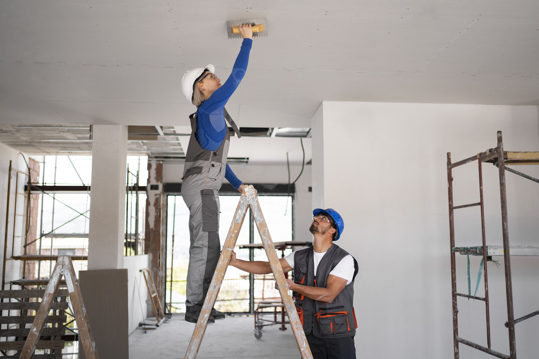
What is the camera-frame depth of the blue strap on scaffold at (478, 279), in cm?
358.4
